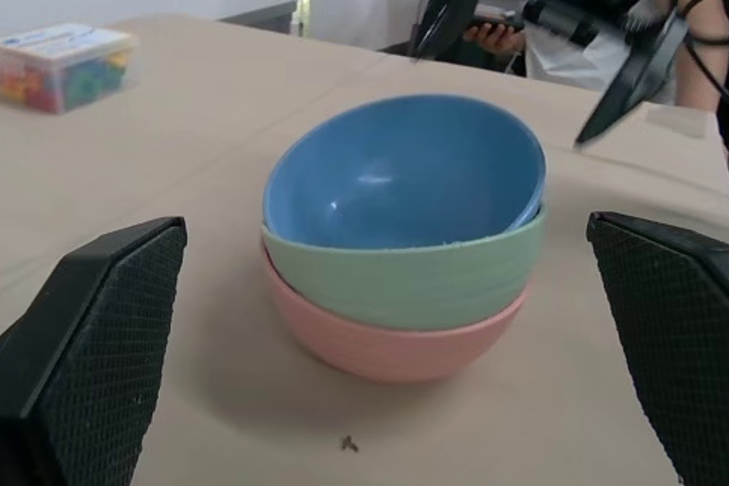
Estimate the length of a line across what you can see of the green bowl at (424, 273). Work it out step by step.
Real span ≈ 10.5 cm
Opposite edges: (286, 281), (533, 267)
Span in pixels = √((533 − 286)² + (281 − 267)²) = 247 px
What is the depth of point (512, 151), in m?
0.289
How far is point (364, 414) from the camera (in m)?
0.266
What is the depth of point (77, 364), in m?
0.063
